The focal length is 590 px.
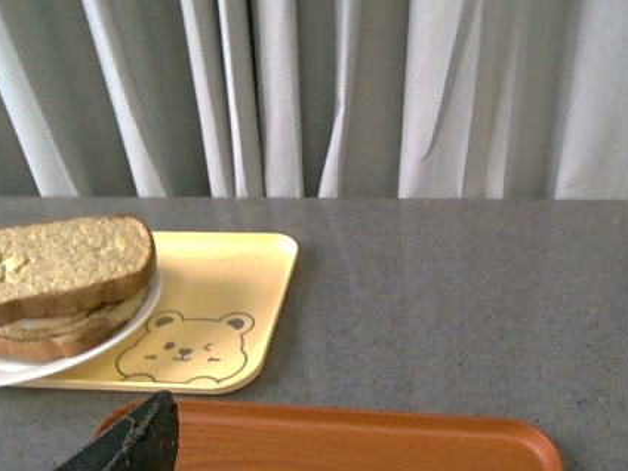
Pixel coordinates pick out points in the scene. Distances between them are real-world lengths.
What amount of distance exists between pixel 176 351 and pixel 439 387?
0.21 m

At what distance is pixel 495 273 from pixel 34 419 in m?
0.41

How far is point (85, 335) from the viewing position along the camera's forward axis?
1.505 feet

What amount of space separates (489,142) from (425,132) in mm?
77

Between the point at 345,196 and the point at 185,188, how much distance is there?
0.678ft

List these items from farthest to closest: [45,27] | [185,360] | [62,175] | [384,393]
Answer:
[62,175] > [45,27] > [185,360] > [384,393]

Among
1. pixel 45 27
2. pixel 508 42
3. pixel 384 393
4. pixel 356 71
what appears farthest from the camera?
pixel 45 27

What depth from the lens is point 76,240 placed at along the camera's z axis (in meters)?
0.50

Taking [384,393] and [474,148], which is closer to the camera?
[384,393]

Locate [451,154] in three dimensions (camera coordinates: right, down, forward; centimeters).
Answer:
(15.6, -9.1, 66.4)

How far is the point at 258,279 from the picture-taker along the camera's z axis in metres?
0.58

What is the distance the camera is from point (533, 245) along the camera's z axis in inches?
23.55

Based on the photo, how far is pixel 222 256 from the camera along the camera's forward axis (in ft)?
2.03

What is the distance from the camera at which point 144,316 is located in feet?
1.56

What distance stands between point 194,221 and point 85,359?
0.27 meters

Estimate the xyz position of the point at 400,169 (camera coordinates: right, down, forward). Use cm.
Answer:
(10.2, -7.7, 69.2)

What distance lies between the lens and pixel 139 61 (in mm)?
687

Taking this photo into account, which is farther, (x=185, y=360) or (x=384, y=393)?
(x=185, y=360)

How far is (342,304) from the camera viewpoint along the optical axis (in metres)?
0.53

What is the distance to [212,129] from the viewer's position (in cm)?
69.7

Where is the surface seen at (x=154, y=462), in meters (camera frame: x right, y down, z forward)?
(-0.024, 0.034, 0.089)

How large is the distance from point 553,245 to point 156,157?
0.47 metres
